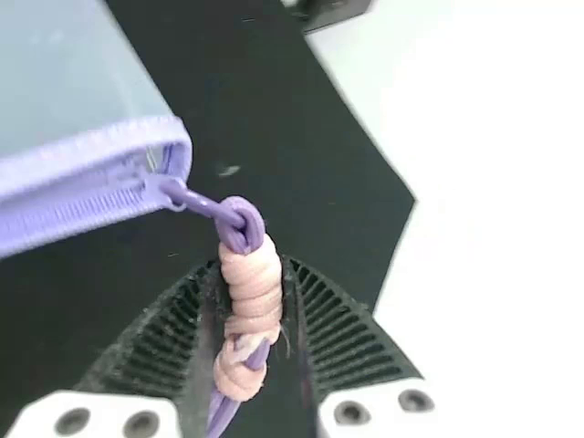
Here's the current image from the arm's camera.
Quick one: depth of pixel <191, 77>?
13 inches
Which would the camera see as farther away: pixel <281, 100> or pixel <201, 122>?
Pixel <281, 100>
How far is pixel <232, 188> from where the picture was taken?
14 inches
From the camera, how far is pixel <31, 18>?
10 inches
